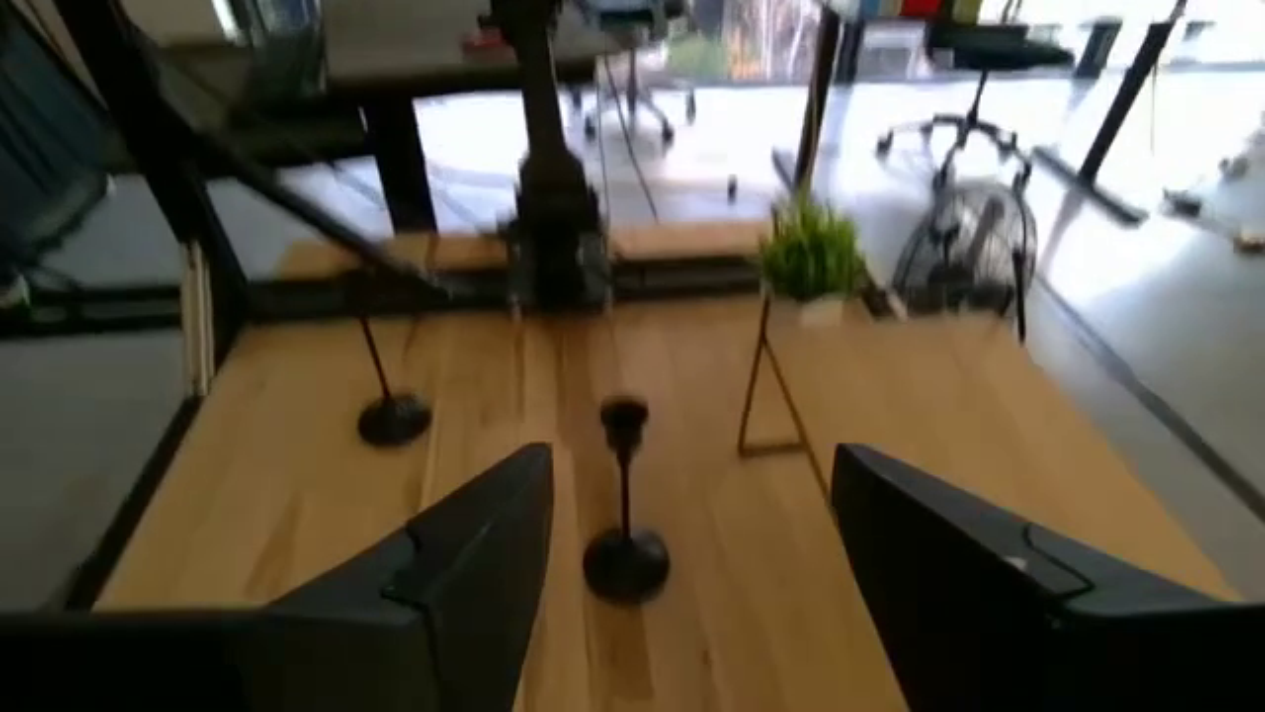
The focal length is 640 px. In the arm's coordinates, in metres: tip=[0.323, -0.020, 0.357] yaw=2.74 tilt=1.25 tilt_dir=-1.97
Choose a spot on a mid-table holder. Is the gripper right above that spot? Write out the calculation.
Mid-table holder: at (623, 554)
Going straight down, the gripper lands: below the picture
Offset right in the picture ≈ -0.028 m
Offset up in the picture ≈ 0.217 m
Picture right, in the arm's axes = (cos(yaw), sin(yaw)) = (cos(2.74), sin(2.74)) = (-0.920, 0.391)
Picture up, in the arm's axes = (-sin(yaw), cos(yaw)) = (-0.391, -0.920)
Move = offset right × picture right + offset up × picture up = -0.028 × (-0.920, 0.391) + 0.217 × (-0.391, -0.920) = (-0.059, -0.211) m
New position = tip + move = (0.323, -0.020) + (-0.059, -0.211) = (0.264, -0.231) m
Distance to move = √((-0.059)² + (-0.211)²) = 0.219 m
Lined up (within 0.02 m)? 0.219 ≥ 0.02, so no
